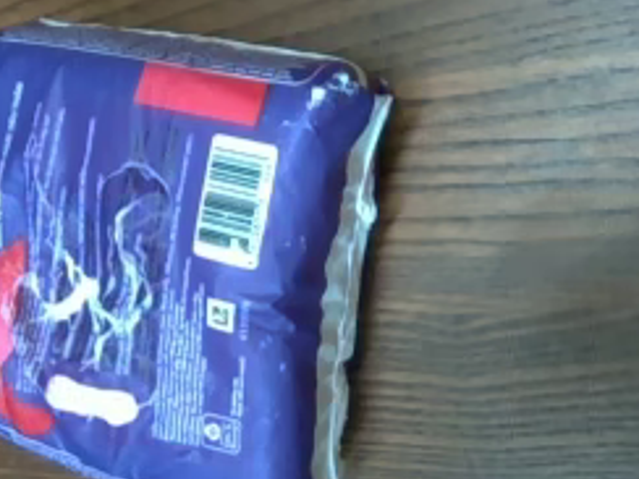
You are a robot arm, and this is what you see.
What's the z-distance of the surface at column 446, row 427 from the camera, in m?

I'd estimate 0.27 m.

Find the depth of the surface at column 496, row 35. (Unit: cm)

Estimated at 25 cm.

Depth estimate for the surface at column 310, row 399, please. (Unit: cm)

I'd estimate 24 cm.

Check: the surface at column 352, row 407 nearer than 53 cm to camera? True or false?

True.

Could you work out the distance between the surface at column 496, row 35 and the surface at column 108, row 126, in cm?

Roughly 11 cm in a straight line.

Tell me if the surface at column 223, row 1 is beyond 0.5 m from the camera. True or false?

False.

